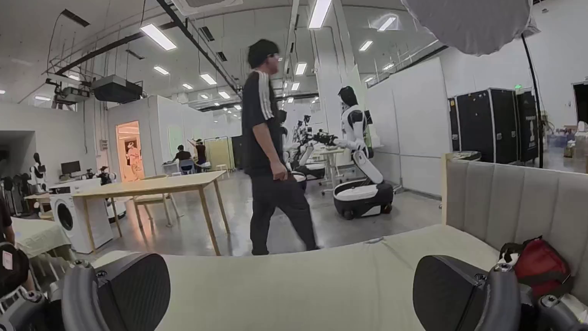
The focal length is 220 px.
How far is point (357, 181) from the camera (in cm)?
263.0
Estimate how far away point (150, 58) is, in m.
6.897
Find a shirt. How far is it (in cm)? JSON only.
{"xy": [259, 100], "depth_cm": 124.8}
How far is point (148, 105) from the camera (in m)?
6.049
